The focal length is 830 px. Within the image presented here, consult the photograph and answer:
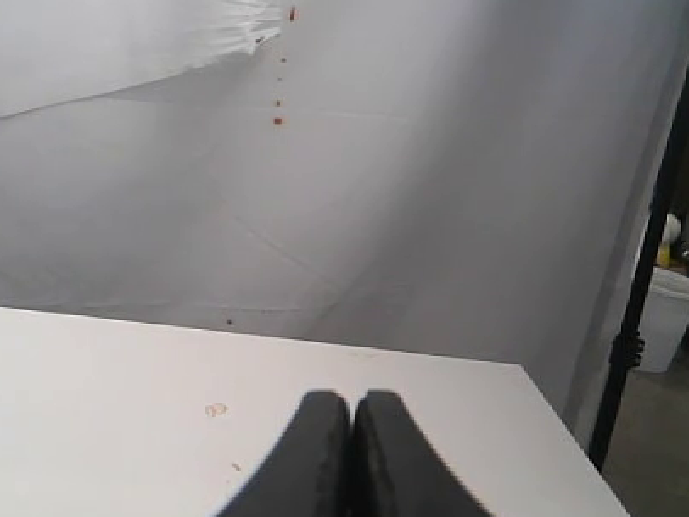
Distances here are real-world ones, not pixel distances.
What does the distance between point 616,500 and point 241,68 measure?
62.6cm

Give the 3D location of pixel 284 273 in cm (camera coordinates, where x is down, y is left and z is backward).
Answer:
(1.9, 7.6, -105.8)

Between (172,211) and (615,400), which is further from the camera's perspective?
(615,400)

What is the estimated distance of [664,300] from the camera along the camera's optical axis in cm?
298.9

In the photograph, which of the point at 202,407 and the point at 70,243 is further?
the point at 70,243

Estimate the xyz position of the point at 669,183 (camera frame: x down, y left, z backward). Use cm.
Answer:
(-9.2, -40.0, -103.8)

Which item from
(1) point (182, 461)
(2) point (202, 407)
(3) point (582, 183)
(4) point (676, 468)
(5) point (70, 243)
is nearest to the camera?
(1) point (182, 461)

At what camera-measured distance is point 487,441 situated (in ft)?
2.092

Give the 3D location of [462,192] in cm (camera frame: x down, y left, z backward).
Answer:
(-8.4, -14.9, -105.8)

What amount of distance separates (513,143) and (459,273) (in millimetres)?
181

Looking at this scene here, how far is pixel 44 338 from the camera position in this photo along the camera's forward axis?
65.6 cm

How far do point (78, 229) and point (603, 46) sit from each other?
2.189ft

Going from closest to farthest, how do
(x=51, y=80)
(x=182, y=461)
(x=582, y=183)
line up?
(x=182, y=461) → (x=51, y=80) → (x=582, y=183)

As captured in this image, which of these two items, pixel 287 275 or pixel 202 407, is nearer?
pixel 202 407

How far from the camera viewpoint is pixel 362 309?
3.576 ft

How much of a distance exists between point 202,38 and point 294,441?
34.43 inches

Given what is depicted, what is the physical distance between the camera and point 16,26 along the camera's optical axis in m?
0.900

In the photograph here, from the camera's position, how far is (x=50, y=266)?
100.6cm

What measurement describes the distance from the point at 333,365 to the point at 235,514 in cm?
63.4

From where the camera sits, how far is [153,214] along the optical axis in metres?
1.006

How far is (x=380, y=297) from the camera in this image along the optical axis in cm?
108.9

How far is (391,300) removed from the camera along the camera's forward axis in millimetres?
1093

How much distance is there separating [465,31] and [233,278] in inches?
16.28
